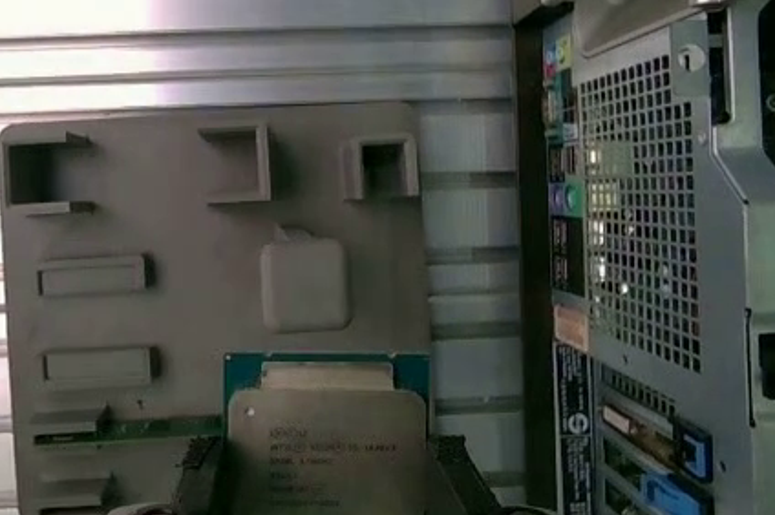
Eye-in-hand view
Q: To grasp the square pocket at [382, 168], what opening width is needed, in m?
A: 0.035
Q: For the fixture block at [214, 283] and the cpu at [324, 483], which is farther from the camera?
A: fixture block
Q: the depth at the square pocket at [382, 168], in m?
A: 0.365
